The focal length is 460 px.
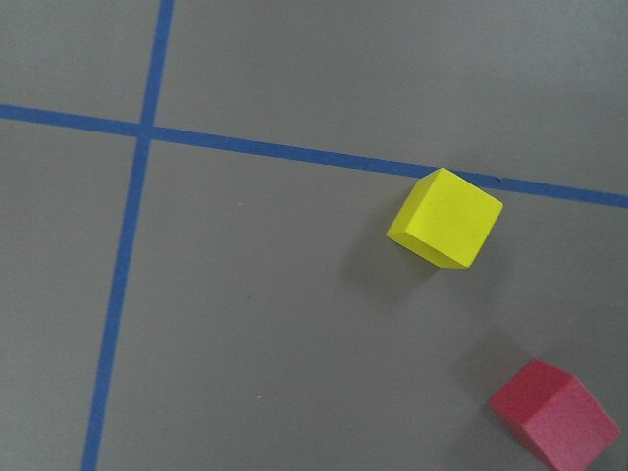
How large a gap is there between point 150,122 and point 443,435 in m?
0.315

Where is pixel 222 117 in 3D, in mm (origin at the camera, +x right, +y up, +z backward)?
(-67, 88, -334)

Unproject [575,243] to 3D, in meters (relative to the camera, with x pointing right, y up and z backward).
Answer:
(0.203, -0.005, -0.354)

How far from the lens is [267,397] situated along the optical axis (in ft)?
1.081

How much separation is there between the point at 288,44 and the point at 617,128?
0.877ft

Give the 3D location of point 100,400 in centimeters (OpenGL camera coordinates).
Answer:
(-15.0, -11.5, -32.0)

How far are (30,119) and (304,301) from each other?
0.770 feet

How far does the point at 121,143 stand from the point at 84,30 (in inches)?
3.41

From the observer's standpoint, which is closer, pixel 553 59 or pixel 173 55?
pixel 173 55

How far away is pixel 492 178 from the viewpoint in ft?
1.149

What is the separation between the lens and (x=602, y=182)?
0.358 m

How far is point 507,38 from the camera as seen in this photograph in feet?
1.168

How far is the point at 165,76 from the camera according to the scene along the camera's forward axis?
33.2cm

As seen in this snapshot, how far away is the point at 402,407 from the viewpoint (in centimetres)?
33.7

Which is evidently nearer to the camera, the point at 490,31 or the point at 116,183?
the point at 116,183

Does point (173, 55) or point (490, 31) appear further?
point (490, 31)

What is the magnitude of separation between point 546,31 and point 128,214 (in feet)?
1.149

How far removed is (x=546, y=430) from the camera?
0.964 feet

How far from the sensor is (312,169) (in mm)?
339

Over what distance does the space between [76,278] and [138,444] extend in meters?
0.125

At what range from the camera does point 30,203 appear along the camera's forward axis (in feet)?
1.052
